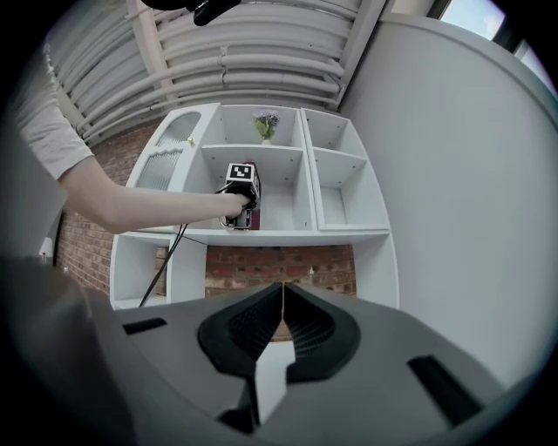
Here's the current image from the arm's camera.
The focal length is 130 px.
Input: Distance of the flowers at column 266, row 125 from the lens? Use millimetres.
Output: 519
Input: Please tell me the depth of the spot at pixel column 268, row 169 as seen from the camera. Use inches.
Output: 21.5
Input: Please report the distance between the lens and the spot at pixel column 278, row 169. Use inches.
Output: 21.6
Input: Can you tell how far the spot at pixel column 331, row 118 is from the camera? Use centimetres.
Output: 56.3
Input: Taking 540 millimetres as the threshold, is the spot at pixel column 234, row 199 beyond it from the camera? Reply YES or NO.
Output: NO
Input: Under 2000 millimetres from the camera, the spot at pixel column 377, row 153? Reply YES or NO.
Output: YES
